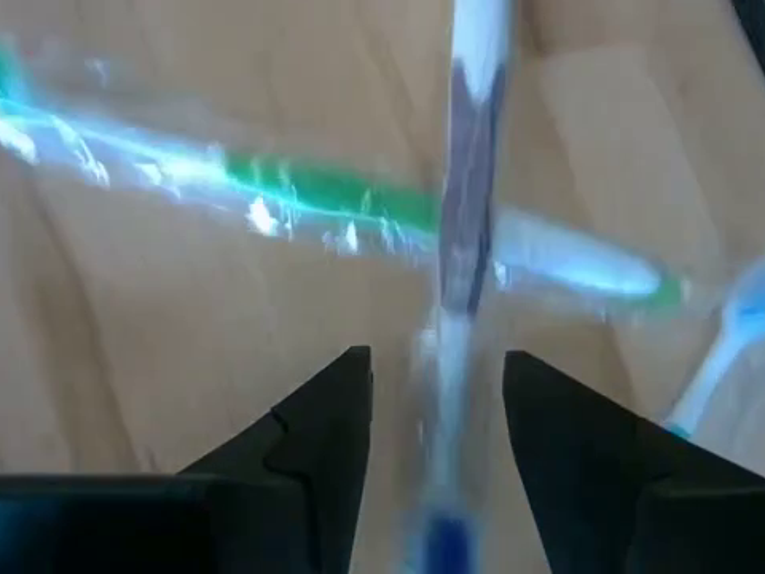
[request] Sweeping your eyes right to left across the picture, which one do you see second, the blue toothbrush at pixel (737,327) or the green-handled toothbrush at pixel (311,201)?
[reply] the green-handled toothbrush
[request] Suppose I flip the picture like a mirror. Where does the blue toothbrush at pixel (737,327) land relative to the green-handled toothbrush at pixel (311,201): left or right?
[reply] left
